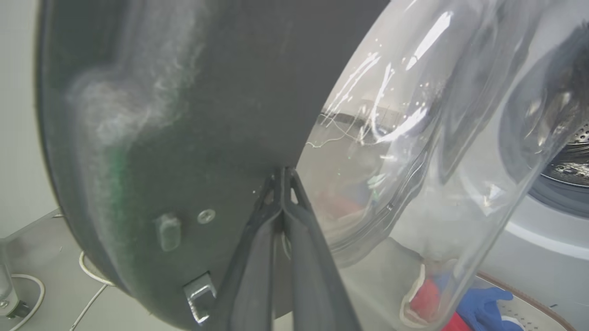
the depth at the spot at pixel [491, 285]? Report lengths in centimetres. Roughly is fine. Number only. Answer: 44
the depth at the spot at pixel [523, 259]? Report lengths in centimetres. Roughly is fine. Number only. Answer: 43
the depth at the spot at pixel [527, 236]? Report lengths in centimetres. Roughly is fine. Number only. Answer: 41
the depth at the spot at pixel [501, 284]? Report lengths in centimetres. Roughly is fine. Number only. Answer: 45
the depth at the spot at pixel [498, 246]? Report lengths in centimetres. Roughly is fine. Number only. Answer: 45
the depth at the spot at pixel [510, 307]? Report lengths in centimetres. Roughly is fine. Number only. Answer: 43
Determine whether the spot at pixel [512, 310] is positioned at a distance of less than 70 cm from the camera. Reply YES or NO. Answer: YES
